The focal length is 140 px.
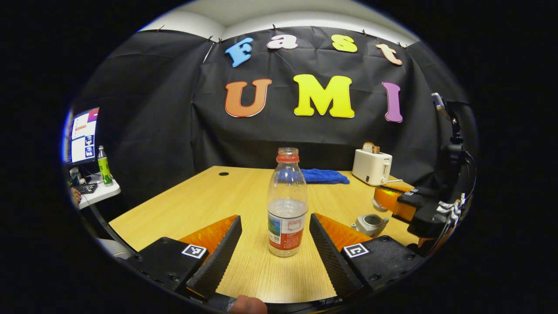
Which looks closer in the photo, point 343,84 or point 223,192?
point 223,192

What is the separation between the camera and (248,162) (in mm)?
741

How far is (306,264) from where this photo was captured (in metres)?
0.164

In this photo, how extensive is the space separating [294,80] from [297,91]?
70mm

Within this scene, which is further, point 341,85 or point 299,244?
point 341,85

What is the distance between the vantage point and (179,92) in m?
0.624

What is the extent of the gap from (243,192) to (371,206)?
0.411m

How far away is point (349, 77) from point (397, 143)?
20.46 inches

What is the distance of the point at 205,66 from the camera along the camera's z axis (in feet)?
2.196

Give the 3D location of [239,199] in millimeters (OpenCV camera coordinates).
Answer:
(-116, 134, 390)

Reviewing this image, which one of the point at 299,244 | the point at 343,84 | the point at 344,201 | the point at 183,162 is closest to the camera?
the point at 299,244

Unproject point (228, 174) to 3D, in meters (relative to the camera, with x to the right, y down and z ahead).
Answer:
(-0.230, 0.075, 0.609)

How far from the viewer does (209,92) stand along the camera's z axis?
70.3 centimetres

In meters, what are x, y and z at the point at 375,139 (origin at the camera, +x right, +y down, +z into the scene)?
(0.522, -0.123, 0.610)

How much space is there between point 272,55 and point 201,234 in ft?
3.092

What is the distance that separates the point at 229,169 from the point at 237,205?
0.360 m

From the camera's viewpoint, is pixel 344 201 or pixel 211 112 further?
pixel 211 112

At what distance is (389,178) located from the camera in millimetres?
581

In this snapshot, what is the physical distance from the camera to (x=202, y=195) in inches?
15.38

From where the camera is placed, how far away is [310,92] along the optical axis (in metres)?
0.606

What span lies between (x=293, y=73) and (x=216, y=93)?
47.1 centimetres

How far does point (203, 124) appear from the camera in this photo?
2.439ft

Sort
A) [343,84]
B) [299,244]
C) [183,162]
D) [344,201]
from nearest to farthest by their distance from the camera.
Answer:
[299,244] → [344,201] → [343,84] → [183,162]
